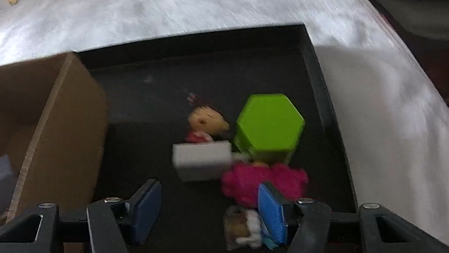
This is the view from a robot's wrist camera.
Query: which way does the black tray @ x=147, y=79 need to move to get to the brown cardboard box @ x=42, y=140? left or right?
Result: left
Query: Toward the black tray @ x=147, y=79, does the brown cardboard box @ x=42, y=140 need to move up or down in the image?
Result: up
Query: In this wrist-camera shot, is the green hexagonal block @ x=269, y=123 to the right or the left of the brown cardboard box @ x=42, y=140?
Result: right
